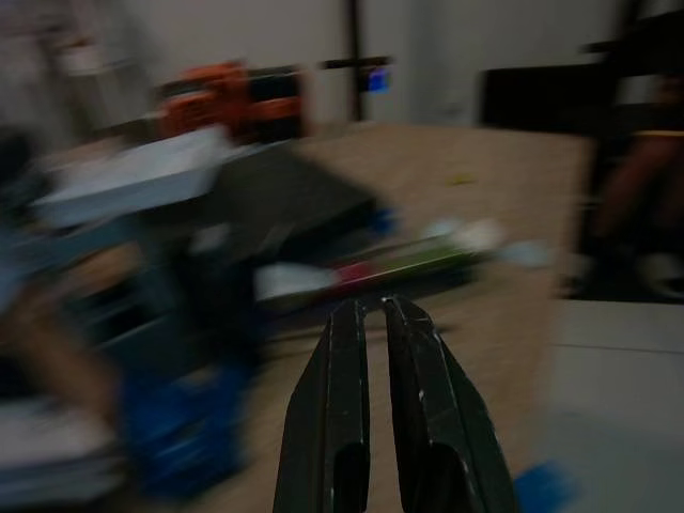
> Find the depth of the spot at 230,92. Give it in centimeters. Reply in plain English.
From where the picture was taken, the spot at 230,92 is about 53.3 centimeters away.
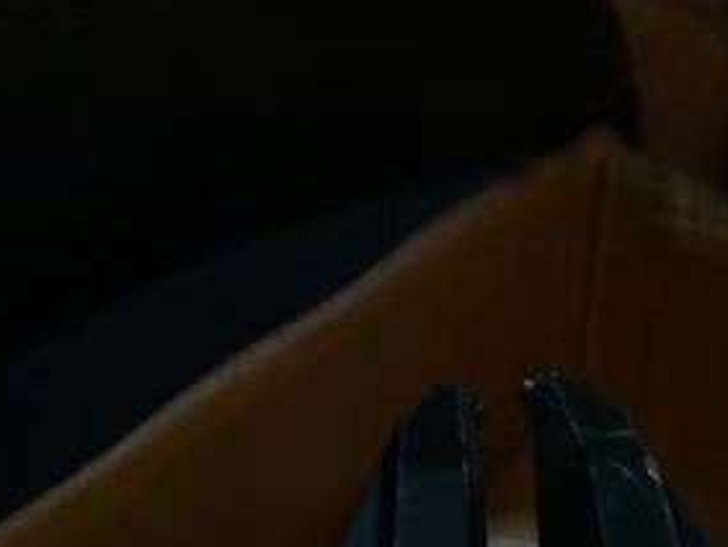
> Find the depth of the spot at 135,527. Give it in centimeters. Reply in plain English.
From where the picture was taken, the spot at 135,527 is about 34.1 centimeters away.
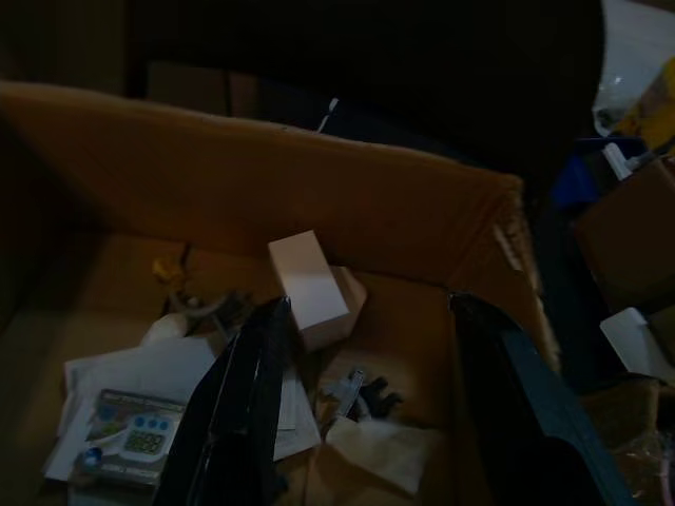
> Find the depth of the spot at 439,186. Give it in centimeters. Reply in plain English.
From where the picture was taken, the spot at 439,186 is about 32.3 centimeters away.
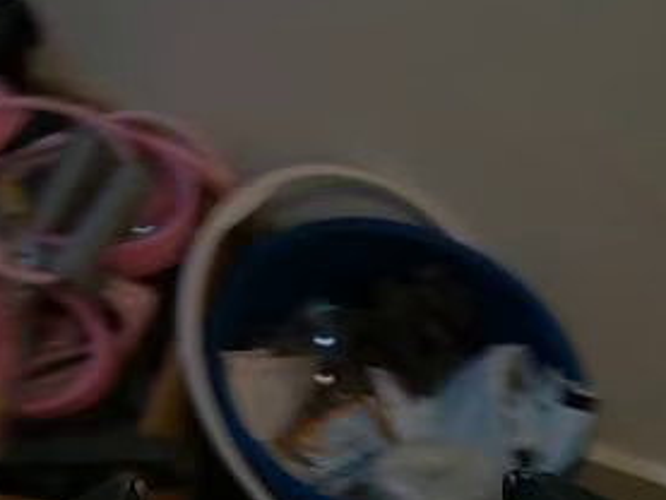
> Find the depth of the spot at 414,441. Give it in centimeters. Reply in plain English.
From where the picture was taken, the spot at 414,441 is about 70.1 centimeters away.
